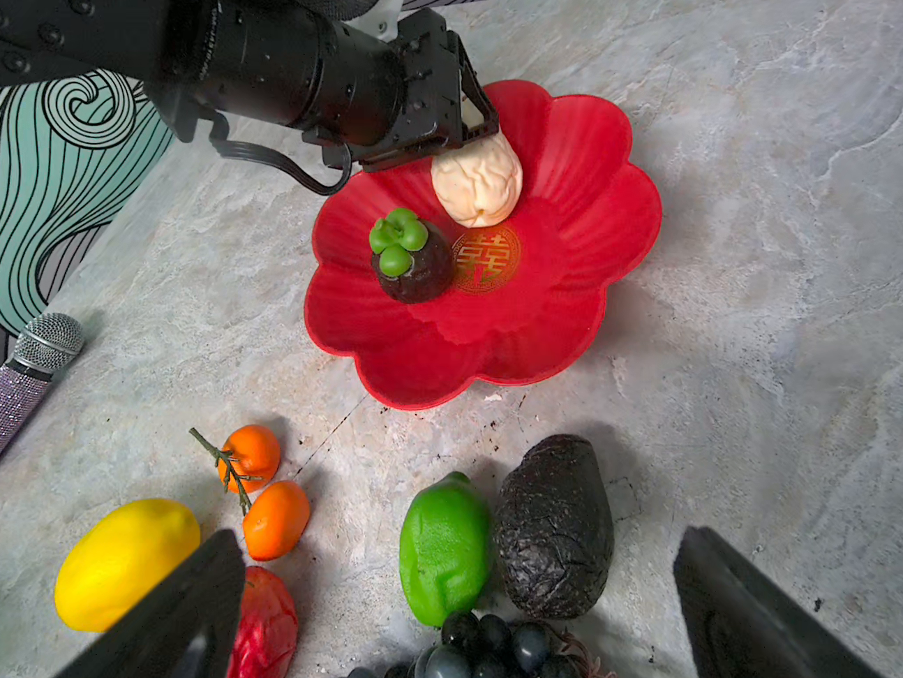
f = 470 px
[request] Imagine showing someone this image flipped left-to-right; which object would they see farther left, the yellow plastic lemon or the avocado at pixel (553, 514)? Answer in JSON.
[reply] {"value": "the avocado"}
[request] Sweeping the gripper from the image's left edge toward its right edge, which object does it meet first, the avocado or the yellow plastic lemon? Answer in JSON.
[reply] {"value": "the yellow plastic lemon"}
